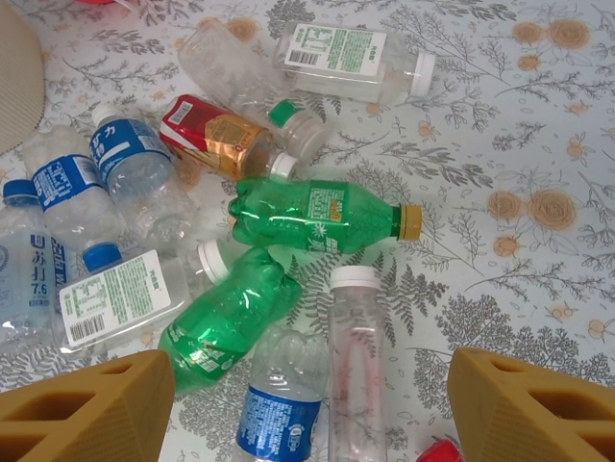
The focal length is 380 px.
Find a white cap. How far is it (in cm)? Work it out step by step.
Pixel: (347, 276)
Edges: (330, 277), (376, 276)
Span in pixels = √((376 − 330)² + (277 − 276)²) = 46 px
Physical span ≈ 3.6 cm
Depth = focal length × physical span / span in pixels = 380 × 3.6 / 46 = 29.7 cm
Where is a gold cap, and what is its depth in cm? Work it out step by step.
Pixel: (410, 223)
Edges: (409, 240), (412, 205)
Span in pixels = √((412 − 409)² + (240 − 205)²) = 35 px
Physical span ≈ 2.8 cm
Depth = focal length × physical span / span in pixels = 380 × 2.8 / 35 = 30.4 cm
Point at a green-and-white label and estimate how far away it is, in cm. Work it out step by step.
Pixel: (127, 293)
Edges: (63, 320), (162, 278)
Span in pixels = √((162 − 63)² + (320 − 278)²) = 108 px
Physical span ≈ 9.1 cm
Depth = focal length × physical span / span in pixels = 380 × 9.1 / 108 = 32.0 cm
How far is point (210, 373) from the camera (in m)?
0.285
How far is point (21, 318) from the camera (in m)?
0.312
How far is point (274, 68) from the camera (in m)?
0.373
